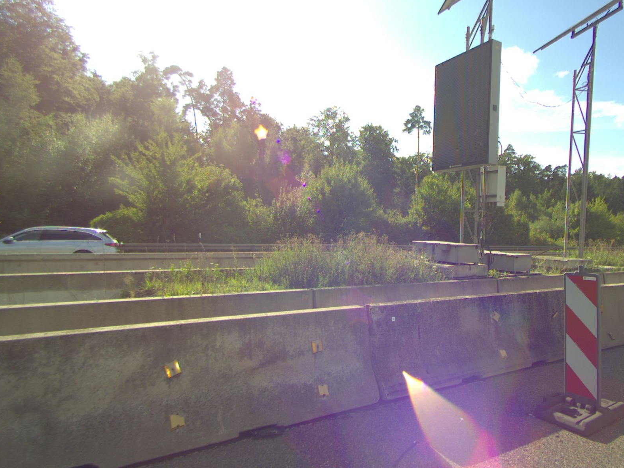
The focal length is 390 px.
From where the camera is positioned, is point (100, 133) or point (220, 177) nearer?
point (220, 177)

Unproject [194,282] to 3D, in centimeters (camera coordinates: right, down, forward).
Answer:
(-150, 60, 509)

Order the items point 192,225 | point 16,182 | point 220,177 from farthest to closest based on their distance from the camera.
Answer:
point 16,182, point 220,177, point 192,225

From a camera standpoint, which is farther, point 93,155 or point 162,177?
point 93,155

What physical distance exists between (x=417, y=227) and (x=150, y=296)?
31.6 m

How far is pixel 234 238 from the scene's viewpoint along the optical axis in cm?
2623

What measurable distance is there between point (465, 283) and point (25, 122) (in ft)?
143

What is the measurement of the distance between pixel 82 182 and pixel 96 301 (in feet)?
117

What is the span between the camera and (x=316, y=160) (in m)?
64.8

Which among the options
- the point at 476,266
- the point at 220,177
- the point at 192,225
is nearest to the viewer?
the point at 476,266

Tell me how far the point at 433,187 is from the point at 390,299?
107 ft

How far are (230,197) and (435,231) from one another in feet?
60.1

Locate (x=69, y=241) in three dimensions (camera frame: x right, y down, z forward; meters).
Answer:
(-8.24, 0.25, 13.77)

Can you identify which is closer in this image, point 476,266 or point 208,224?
point 476,266

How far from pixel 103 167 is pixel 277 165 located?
2085 centimetres

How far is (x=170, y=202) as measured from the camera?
24.0m

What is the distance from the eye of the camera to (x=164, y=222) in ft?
77.7

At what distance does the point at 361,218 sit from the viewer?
3150 centimetres

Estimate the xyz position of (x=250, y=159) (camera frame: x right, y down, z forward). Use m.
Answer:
(-8.48, -9.98, 55.17)

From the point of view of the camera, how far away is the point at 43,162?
35.6 m

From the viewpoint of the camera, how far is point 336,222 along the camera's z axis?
31.6 metres

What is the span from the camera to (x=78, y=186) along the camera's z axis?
35525 millimetres

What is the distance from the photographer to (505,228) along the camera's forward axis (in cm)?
3891
